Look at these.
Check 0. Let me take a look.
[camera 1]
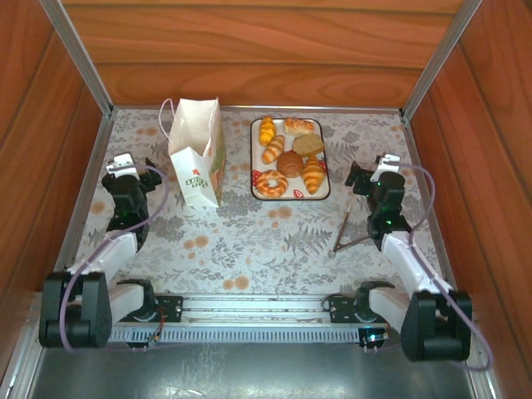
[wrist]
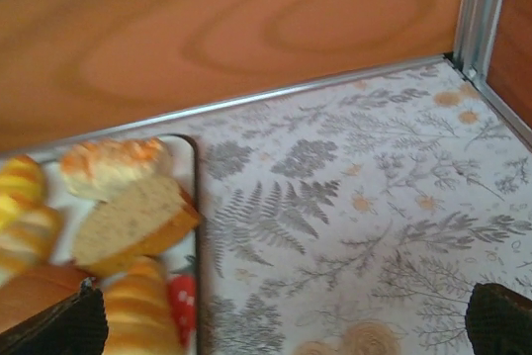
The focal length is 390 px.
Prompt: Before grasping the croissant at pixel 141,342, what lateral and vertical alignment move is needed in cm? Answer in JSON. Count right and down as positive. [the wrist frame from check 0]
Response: {"right_cm": -9.1, "down_cm": 13.3}

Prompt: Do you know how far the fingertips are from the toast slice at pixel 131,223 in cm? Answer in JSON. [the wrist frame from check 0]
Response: {"value_cm": 27.7}

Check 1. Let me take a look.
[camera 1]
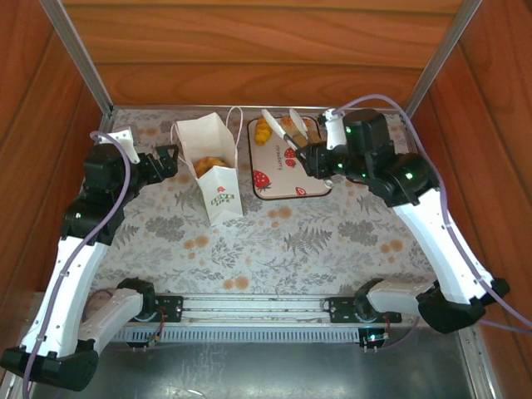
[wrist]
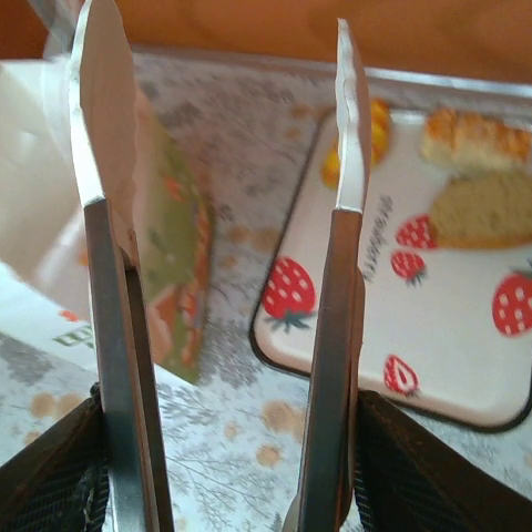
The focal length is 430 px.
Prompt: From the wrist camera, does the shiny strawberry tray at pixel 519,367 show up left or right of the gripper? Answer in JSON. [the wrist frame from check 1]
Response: {"value": "right"}

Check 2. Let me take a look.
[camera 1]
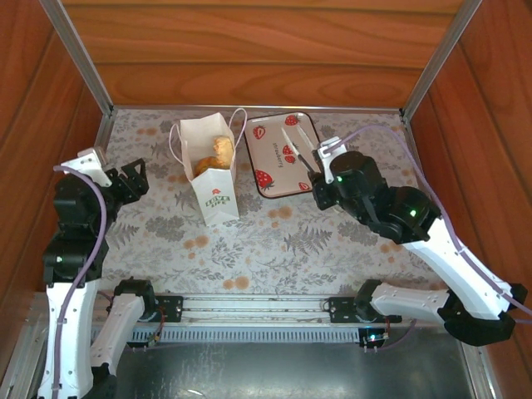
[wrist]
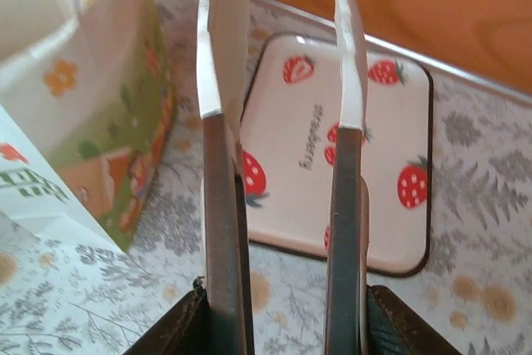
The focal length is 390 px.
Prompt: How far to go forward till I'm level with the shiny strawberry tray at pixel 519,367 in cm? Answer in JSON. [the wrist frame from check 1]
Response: {"value_cm": 24.0}

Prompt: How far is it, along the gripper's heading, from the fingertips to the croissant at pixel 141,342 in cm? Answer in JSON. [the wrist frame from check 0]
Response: {"value_cm": 9.9}

